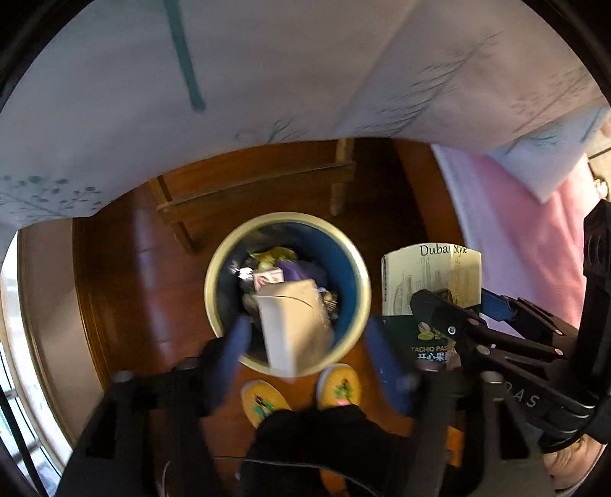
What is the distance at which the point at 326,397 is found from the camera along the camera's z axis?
0.514 metres

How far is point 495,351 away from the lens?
7.0cm

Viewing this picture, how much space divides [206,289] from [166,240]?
0.328 metres

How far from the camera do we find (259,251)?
1.401 ft

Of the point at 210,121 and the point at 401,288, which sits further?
the point at 401,288

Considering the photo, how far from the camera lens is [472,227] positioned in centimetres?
34.8

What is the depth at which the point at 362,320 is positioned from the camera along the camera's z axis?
33.9cm

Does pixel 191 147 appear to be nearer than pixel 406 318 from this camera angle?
Yes

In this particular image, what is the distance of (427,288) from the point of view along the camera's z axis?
142mm

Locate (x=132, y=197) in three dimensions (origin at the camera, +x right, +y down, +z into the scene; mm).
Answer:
(-489, -173, 523)

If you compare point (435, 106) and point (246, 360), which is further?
point (246, 360)

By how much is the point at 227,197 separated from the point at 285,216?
0.513 feet

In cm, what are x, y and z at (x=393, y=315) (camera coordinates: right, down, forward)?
(6.3, 4.0, 15.3)

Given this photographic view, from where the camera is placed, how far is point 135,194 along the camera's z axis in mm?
526

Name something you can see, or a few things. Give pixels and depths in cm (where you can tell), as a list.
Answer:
- pale box (295, 329)
- bin (214, 290): 30.9 cm

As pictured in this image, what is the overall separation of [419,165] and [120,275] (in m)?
0.803

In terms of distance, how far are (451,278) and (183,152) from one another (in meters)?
0.173

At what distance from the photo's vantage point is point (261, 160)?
0.618 m
